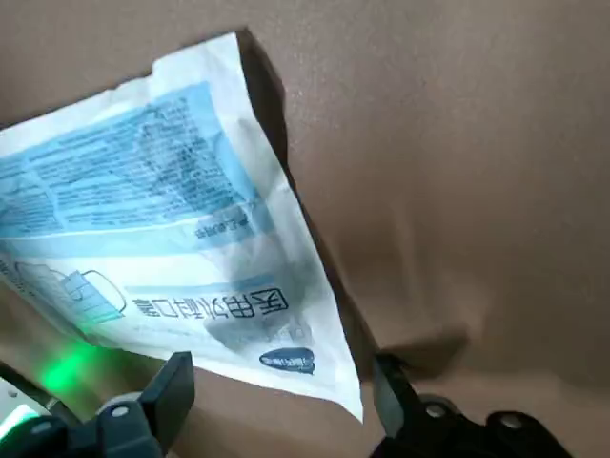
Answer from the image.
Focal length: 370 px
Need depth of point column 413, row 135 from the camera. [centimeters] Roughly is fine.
approx. 8 centimeters
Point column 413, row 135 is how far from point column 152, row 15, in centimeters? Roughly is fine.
approx. 7 centimeters
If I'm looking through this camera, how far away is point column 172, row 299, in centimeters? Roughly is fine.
approx. 16 centimeters
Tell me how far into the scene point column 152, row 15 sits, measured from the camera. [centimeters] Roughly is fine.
approx. 10 centimeters
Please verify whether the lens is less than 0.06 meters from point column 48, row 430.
no
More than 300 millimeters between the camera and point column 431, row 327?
no
